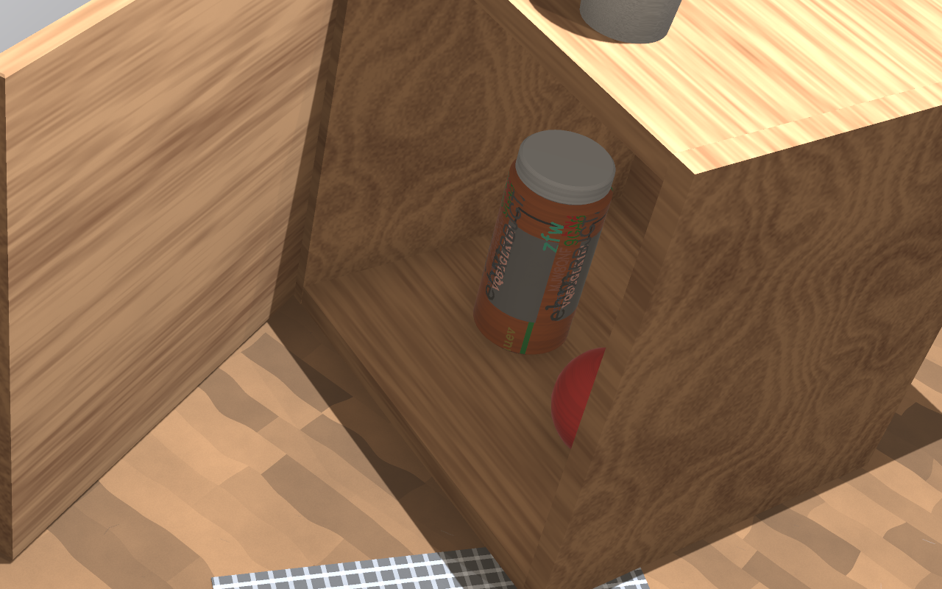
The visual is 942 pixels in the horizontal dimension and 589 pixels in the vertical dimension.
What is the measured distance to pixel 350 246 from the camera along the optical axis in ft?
3.46

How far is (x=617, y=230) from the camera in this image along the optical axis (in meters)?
1.17

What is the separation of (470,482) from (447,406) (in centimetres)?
6.6

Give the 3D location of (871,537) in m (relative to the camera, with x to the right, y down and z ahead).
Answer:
(0.268, 0.162, 1.005)

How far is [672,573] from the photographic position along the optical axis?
0.95m

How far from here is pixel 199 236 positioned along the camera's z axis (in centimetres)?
88.6

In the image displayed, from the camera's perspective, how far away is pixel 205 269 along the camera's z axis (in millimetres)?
914

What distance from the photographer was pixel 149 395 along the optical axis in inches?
36.41

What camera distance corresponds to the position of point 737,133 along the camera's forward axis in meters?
0.72

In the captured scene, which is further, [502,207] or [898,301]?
[502,207]

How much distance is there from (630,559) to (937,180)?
0.29 metres

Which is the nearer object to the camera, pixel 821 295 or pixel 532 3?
pixel 532 3

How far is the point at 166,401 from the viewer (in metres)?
0.95

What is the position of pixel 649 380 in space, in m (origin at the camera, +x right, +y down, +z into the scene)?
(0.094, 0.045, 0.790)

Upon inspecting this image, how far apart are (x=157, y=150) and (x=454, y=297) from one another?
334mm

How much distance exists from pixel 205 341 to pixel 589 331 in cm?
27.9

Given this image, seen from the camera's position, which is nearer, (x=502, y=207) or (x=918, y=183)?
(x=918, y=183)
